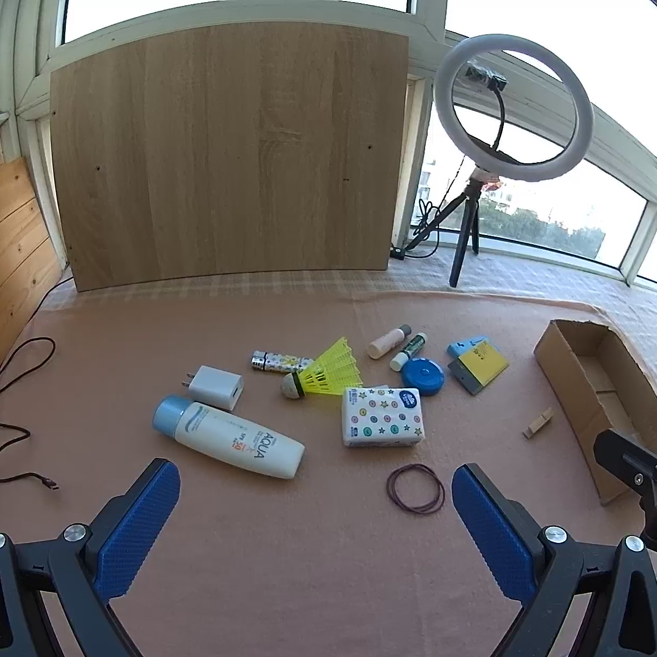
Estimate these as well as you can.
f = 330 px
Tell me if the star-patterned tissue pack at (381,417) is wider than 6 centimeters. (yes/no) Yes
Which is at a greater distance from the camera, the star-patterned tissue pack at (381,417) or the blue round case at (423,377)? blue round case
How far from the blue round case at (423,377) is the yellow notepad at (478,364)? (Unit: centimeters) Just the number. 9.2
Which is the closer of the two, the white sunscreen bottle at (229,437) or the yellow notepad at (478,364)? white sunscreen bottle
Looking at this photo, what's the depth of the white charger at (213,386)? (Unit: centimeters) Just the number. 32.6
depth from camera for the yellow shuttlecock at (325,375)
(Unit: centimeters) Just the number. 33.0
